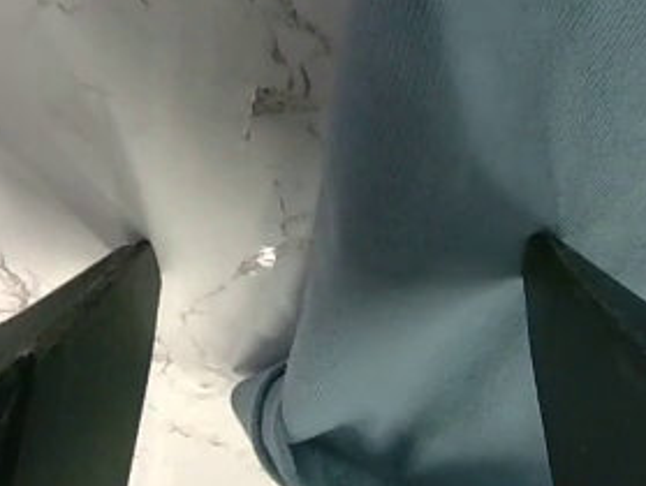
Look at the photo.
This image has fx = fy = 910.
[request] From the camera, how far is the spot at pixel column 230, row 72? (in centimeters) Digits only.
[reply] 11.6
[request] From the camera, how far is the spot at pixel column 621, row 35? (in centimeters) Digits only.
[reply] 10.6
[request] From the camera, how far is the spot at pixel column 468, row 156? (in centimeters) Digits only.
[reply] 11.9
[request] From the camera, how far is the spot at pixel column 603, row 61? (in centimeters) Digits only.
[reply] 10.9
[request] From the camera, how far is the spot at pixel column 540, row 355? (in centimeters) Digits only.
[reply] 14.2
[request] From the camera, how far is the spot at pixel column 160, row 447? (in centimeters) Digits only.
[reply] 22.2
